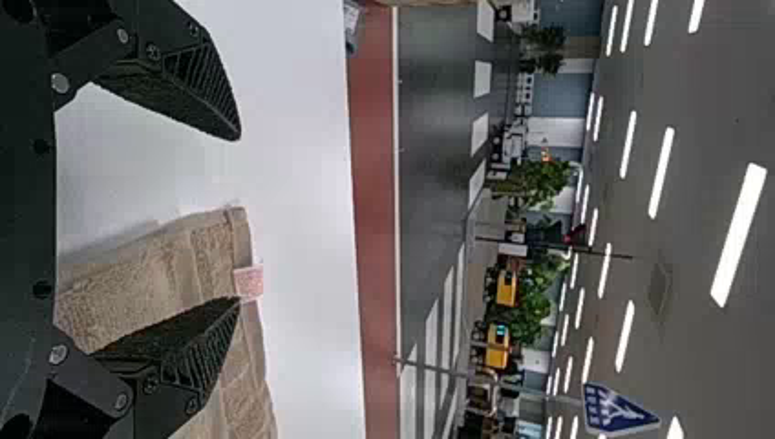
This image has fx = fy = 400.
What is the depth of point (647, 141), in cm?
633.4
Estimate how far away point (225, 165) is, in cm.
26.7
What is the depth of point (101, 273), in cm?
18.8
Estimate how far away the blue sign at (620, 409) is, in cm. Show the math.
Real size ≈ 43.0 cm
Endpoints: (585, 409), (646, 409)
Apparent size = 646 − 585 = 61 px
Depth = focal length × real size / apparent size = 400 × 43.0 / 61 = 282.0 cm
